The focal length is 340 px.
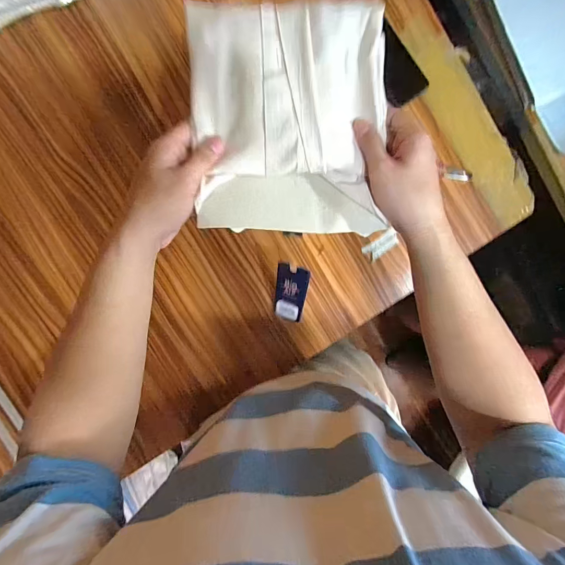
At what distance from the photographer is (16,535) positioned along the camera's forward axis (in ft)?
0.75

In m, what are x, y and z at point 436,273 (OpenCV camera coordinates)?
(0.155, -0.008, 0.335)

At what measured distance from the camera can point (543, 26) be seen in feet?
2.11

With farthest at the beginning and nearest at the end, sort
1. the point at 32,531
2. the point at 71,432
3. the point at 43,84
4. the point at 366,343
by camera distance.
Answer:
the point at 366,343 → the point at 43,84 → the point at 71,432 → the point at 32,531

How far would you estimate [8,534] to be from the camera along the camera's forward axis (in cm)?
22.8

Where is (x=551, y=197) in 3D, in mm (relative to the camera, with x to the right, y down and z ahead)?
(536, -169, 663)

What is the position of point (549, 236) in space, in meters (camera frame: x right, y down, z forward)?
(0.555, -0.095, 0.689)

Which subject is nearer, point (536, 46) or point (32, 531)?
point (32, 531)

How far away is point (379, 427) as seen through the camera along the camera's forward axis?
369 millimetres

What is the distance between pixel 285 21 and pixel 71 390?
41.9cm

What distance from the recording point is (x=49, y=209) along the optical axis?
1.683ft

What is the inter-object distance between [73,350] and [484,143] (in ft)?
2.28

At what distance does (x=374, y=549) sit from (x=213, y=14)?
0.48m

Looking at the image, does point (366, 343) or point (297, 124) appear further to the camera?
point (366, 343)

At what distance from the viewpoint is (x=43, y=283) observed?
508 mm

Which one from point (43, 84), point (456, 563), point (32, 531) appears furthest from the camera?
point (43, 84)

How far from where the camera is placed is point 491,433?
1.109 feet

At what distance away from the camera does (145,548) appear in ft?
0.75

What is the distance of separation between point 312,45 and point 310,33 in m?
0.01

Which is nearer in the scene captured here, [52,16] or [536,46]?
[52,16]

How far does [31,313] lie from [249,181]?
0.39 metres

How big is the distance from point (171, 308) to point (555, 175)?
2.466 ft

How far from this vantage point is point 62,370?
0.31m
